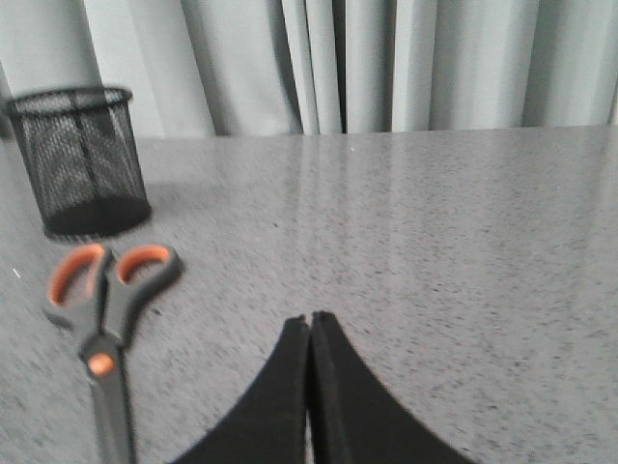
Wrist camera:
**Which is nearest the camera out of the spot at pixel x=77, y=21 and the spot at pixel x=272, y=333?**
the spot at pixel x=272, y=333

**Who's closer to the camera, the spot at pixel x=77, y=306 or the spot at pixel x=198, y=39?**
the spot at pixel x=77, y=306

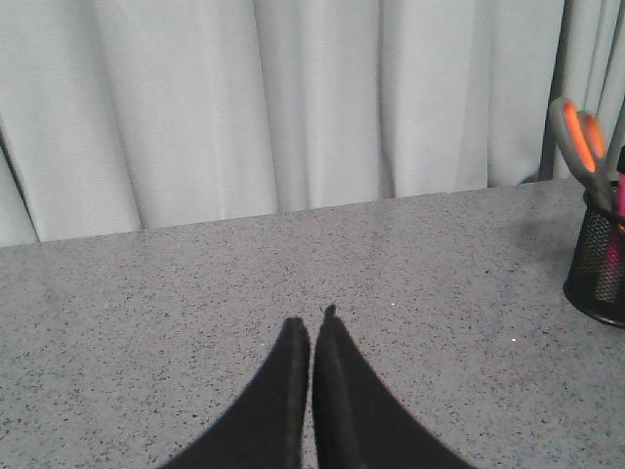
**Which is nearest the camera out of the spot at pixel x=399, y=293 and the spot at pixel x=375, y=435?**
the spot at pixel x=375, y=435

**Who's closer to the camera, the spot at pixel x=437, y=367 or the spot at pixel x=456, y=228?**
the spot at pixel x=437, y=367

